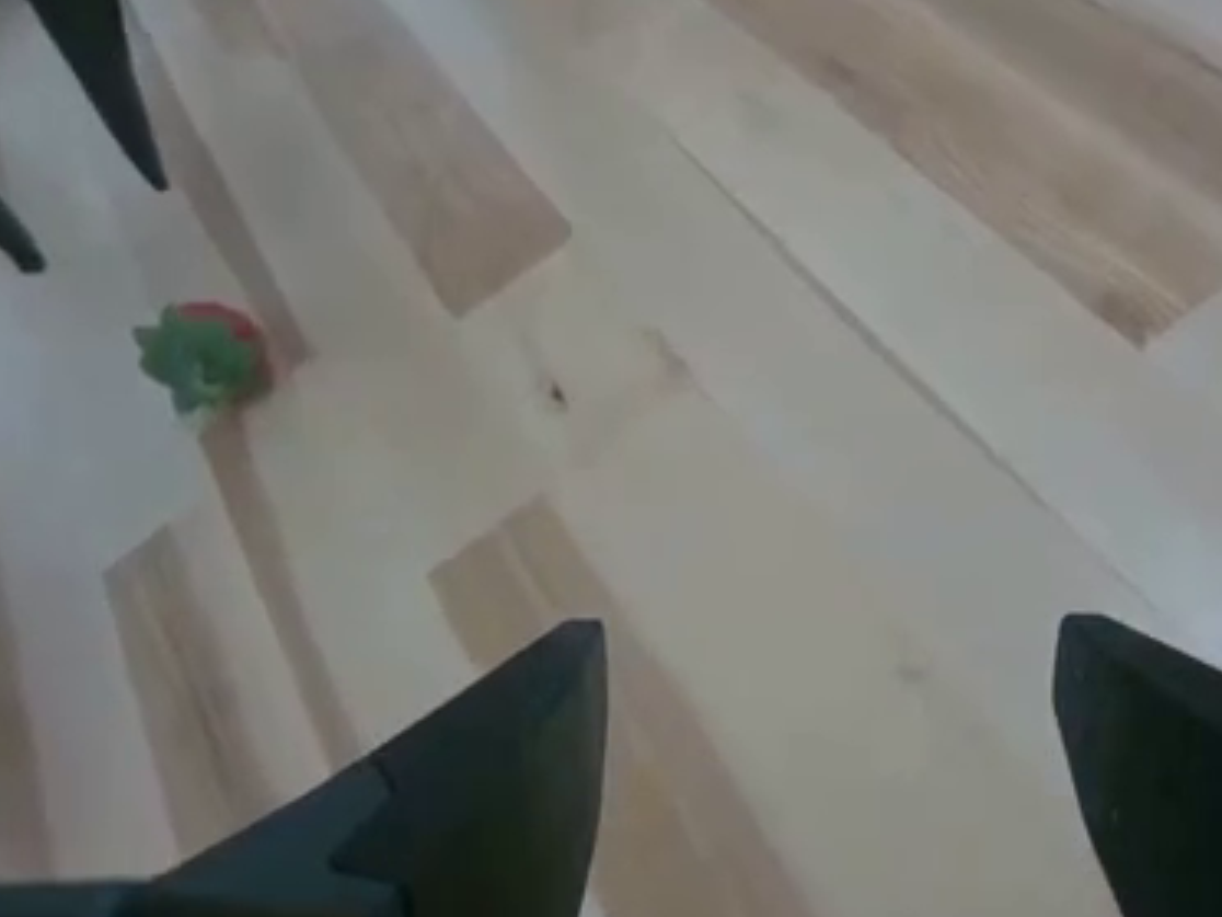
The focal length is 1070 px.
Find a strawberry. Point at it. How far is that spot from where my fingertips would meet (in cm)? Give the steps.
Where the fingertips would meet: at (838, 654), depth ≈ 10.9 cm
Strawberry: at (198, 350), depth ≈ 32.1 cm
Forward = object depth − fingertip depth = 32.1 − 10.9 = 21.2 cm
Right of the fingertips ≈ -17.2 cm
Down from the fingertips ≈ -5.5 cm
Straight-line distance = √(forward² + right² + down²) = √(21.2² + (-17.2)² + (-5.5)²) = 27.8 cm
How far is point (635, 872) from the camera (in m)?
0.235
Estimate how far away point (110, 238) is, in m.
0.408
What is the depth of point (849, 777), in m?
0.232
